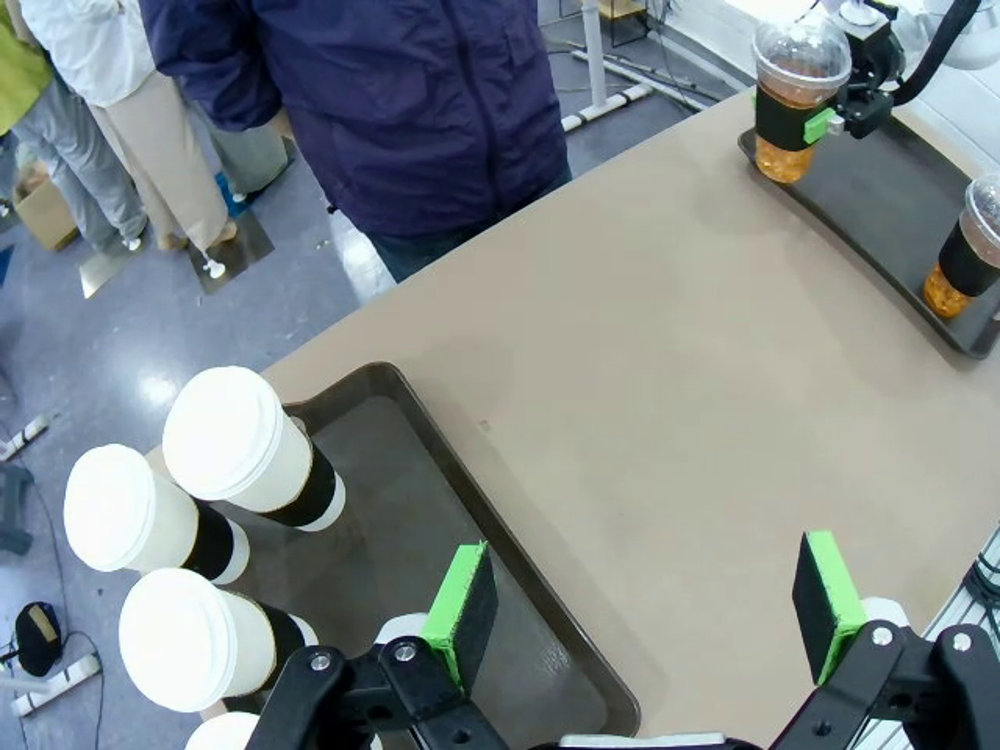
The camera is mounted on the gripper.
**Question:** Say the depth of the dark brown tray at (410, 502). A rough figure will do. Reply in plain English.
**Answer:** 0.47 meters, roughly.

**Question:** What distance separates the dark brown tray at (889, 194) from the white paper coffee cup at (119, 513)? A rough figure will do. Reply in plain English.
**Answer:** ~0.85 meters

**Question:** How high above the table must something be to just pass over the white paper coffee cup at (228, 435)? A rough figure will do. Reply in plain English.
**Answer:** It reaches 0.17 meters.

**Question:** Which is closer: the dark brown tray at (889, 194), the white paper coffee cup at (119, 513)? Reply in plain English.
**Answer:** Pretty sure it's the white paper coffee cup.

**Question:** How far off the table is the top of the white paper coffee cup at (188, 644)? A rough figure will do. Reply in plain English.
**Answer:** Its top is 0.17 meters up.

